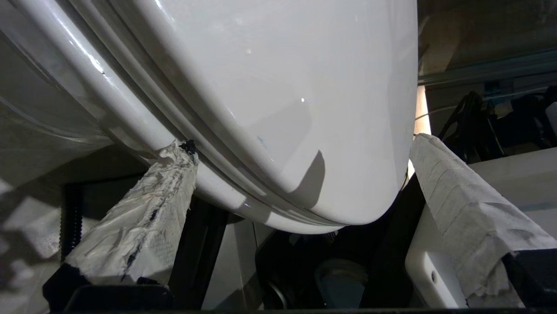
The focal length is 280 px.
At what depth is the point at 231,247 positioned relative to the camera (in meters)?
0.373

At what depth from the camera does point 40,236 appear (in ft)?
1.318

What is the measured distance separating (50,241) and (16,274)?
0.052 m

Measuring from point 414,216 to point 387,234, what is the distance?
3.7 cm

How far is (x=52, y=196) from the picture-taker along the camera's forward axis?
1.357ft

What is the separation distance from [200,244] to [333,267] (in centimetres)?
17.5

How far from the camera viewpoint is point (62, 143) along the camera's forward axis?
42.6 cm

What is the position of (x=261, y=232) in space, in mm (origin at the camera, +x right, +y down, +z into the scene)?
(-26, 103, 413)

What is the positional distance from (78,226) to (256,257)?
11.07 inches

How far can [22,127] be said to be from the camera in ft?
1.297

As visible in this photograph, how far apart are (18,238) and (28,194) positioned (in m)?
0.060

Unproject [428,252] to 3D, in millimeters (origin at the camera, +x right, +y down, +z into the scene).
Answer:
(146, 89, 274)

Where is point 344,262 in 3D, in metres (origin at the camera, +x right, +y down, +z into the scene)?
(0.085, 0.130, 0.365)

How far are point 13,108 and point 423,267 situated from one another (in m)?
0.551

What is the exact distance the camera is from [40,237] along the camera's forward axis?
1.317ft

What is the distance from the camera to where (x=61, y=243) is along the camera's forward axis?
417mm

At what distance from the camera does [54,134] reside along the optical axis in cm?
42.0

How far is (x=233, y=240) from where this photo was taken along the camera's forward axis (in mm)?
376
